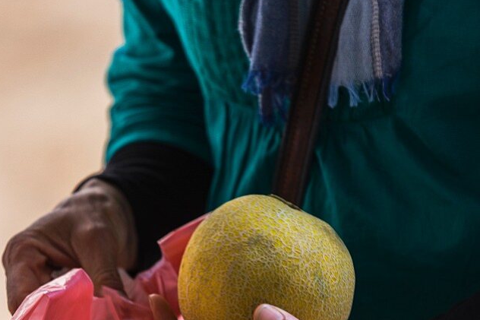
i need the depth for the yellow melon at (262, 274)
Approximately 79 centimeters.
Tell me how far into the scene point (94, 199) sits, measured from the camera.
Approximately 95 centimeters.
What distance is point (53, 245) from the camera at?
Approximately 91 centimeters.
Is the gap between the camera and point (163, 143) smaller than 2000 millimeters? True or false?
True.
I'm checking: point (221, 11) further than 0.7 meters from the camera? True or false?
True.
